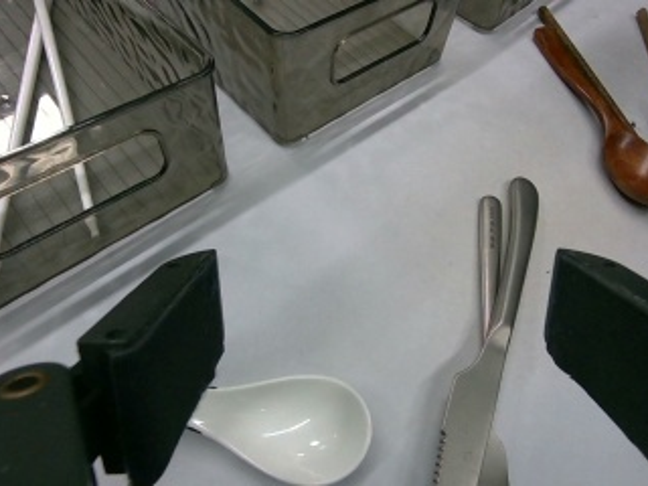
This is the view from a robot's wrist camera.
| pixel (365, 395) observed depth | 200 mm |
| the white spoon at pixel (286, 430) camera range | 189 mm |
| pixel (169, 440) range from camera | 76 mm |
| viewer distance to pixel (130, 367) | 65 mm |
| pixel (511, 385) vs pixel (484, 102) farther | pixel (484, 102) |
